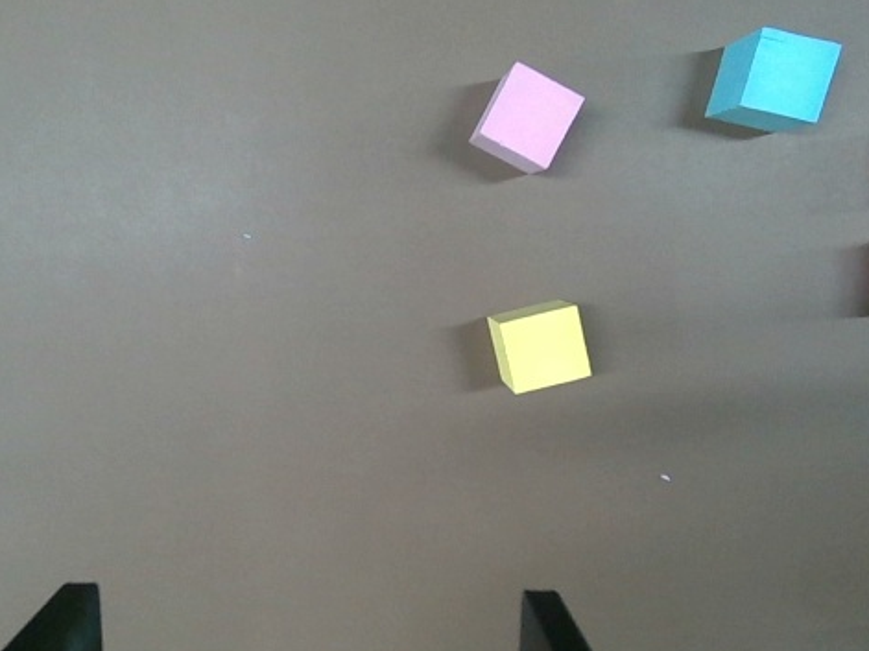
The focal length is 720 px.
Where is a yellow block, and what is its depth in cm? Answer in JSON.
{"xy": [539, 349], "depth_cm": 57.7}
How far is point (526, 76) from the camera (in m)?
0.541
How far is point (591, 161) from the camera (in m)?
0.612
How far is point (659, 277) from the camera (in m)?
0.625
